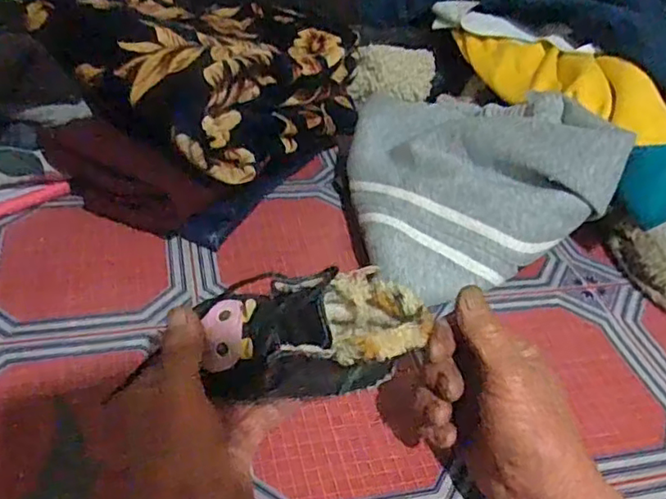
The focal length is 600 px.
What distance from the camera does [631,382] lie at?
1.465 feet

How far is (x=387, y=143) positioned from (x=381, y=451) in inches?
12.08

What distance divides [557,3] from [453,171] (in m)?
0.321

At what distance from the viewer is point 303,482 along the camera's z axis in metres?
0.348

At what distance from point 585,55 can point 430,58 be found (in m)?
0.191

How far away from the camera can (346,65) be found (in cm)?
59.5

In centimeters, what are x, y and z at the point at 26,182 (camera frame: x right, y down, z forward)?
(-25.4, -5.5, 49.0)

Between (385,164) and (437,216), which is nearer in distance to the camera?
(437,216)

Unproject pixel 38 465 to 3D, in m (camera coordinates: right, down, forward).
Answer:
(-0.166, 0.123, 0.335)

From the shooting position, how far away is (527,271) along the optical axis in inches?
20.88

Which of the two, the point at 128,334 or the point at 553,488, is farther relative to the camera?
the point at 128,334

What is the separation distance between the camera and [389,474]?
36.2 centimetres

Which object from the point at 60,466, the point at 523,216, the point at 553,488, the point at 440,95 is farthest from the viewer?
the point at 440,95

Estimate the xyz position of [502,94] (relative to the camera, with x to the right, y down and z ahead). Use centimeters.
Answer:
(17.6, -16.2, 63.3)

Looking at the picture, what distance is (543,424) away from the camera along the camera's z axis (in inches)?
11.78

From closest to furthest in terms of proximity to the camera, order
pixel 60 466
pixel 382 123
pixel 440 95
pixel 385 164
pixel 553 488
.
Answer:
pixel 553 488
pixel 60 466
pixel 385 164
pixel 382 123
pixel 440 95

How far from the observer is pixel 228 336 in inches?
12.40

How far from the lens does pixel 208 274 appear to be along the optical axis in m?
0.477

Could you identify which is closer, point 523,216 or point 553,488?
point 553,488

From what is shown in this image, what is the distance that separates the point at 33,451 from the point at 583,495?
296 mm

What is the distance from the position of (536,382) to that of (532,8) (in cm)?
54.7

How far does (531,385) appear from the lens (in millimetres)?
308

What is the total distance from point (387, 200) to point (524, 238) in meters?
0.115
